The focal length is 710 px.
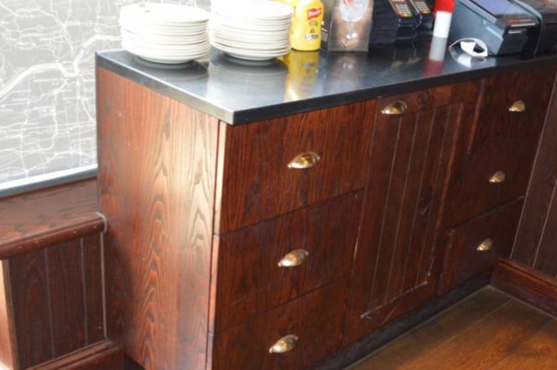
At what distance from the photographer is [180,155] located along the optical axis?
158 centimetres

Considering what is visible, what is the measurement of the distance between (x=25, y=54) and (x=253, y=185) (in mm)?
725

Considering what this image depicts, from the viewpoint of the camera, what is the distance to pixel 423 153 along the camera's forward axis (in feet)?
6.48

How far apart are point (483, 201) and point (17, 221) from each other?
4.65 ft

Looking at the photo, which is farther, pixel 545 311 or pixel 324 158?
pixel 545 311

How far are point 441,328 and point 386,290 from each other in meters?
0.39

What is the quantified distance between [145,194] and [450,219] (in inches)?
39.5

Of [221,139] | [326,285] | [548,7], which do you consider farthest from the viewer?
[548,7]

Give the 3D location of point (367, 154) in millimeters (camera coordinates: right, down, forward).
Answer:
(225, -77, 1786)

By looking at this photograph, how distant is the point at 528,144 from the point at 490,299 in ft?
1.95

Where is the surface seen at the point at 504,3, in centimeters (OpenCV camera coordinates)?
(71, -58, 222)

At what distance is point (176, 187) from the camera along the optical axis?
162 cm

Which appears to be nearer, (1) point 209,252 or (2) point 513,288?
(1) point 209,252

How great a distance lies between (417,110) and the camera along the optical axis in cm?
188

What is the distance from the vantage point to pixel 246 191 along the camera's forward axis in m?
1.54

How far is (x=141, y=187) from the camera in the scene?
1.72 m

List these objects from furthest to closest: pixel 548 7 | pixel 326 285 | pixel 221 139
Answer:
pixel 548 7 > pixel 326 285 > pixel 221 139

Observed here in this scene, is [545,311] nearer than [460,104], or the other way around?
[460,104]

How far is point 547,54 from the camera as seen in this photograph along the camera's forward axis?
227 centimetres

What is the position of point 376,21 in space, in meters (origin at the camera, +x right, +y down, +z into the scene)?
(0.29, -0.48, 2.09)

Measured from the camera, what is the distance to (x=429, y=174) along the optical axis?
6.70ft

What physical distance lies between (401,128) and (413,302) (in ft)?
2.16

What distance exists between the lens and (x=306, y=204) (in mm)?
1688
